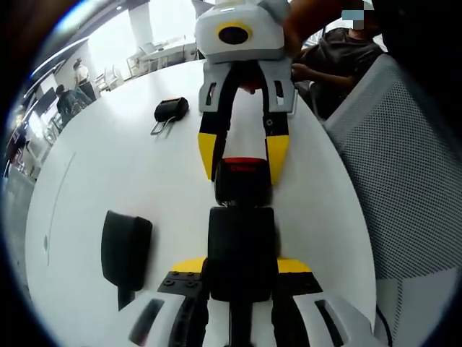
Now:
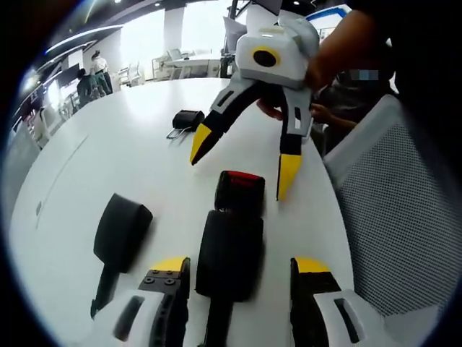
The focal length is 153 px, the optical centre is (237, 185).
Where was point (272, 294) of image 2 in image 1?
hidden
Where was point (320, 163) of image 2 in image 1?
[321, 130]
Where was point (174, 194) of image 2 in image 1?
[170, 193]
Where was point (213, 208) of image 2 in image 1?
[215, 203]
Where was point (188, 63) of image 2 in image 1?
[163, 53]
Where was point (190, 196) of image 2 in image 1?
[187, 192]
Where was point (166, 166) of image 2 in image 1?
[157, 165]
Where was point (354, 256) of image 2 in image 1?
[370, 226]
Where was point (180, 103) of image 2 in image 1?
[163, 94]
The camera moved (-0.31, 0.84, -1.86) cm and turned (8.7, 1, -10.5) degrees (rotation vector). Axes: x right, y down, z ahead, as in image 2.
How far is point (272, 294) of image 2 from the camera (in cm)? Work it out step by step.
Same point in image 1: hidden, so can't triangulate
Estimated depth ≈ 11.5 cm
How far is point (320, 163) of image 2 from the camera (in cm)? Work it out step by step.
Same point in image 1: (321, 130)
Lens distortion: too large to triangulate
Estimated depth ≈ 23.5 cm
